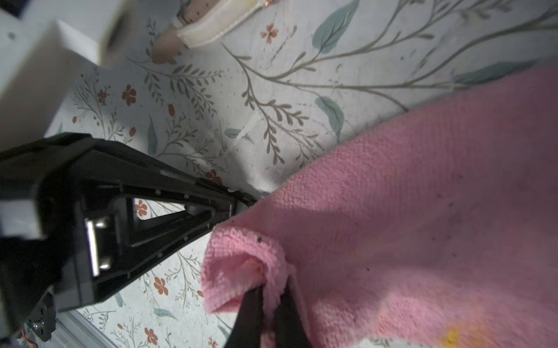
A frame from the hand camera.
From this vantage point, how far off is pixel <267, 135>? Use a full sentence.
The estimated depth of pixel <267, 135> from the camera is 5.2 inches.
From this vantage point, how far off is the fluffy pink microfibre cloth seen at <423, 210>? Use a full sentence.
The estimated depth of the fluffy pink microfibre cloth seen at <423, 210> from the camera is 3.4 inches.
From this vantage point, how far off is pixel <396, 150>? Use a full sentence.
The estimated depth of pixel <396, 150> from the camera is 3.3 inches.
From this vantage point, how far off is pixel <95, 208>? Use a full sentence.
The estimated depth of pixel <95, 208> from the camera is 3.4 inches.
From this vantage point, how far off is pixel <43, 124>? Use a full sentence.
The estimated depth of pixel <43, 124> from the camera is 3.4 inches.
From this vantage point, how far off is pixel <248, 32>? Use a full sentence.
The estimated depth of pixel <248, 32> from the camera is 5.0 inches.
